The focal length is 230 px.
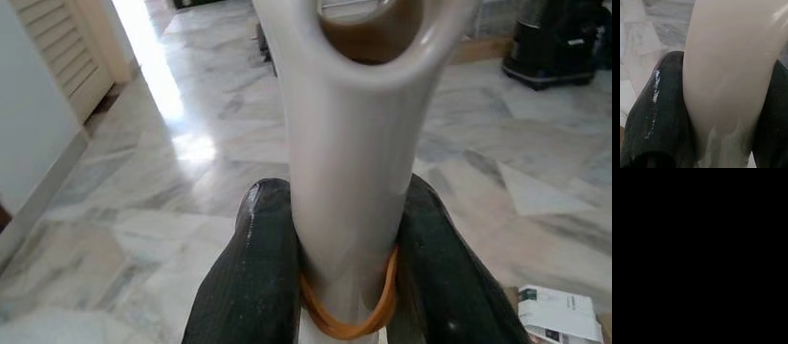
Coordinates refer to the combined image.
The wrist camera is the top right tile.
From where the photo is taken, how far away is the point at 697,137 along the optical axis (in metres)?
0.068

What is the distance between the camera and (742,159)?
0.246 feet

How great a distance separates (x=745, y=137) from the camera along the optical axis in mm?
69

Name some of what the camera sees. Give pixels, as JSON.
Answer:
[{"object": "dustpan handle", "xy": [744, 44]}]

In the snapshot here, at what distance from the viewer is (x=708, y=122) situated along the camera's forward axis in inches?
2.58

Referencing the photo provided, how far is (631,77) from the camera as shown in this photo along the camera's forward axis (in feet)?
3.315

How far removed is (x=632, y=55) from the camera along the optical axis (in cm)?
110.3
